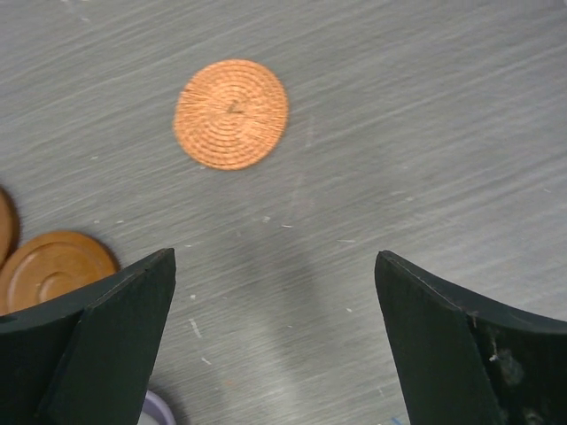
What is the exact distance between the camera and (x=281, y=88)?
0.956 feet

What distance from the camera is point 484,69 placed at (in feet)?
0.929

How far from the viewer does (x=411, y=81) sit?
0.943 ft

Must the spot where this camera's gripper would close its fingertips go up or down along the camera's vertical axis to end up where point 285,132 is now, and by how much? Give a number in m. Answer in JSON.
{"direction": "up", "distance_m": 0.088}

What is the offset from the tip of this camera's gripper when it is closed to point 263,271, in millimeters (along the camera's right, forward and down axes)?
(-10, 128, 26)

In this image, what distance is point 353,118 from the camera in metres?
0.288

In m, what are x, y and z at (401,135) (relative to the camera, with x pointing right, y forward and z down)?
(0.100, 0.282, -0.066)

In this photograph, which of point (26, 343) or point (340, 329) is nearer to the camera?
point (26, 343)

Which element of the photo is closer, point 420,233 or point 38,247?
point 420,233

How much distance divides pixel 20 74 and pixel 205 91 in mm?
187

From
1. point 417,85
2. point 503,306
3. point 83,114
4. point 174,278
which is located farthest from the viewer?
point 83,114

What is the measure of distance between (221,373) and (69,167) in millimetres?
221

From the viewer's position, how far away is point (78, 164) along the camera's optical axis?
0.308 meters

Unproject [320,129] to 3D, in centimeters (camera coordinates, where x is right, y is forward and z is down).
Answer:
(3.5, 29.0, -7.2)

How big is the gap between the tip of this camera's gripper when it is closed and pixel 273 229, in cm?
13.3

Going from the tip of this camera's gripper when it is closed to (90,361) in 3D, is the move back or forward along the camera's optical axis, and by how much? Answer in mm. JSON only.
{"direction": "back", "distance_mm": 67}

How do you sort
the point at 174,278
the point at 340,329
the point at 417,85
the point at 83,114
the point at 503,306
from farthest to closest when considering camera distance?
1. the point at 83,114
2. the point at 417,85
3. the point at 340,329
4. the point at 174,278
5. the point at 503,306

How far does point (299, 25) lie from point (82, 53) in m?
0.203

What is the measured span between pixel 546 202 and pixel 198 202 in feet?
0.896

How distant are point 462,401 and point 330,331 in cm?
19.5

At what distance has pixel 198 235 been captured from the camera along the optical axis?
0.287 m

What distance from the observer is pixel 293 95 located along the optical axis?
0.296m

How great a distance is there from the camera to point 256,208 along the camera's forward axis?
0.286 m

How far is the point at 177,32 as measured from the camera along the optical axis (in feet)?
1.037

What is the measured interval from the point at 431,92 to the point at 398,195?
0.299 ft

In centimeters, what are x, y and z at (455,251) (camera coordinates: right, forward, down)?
(13.6, 26.5, 2.7)

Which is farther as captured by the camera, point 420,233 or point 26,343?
point 420,233
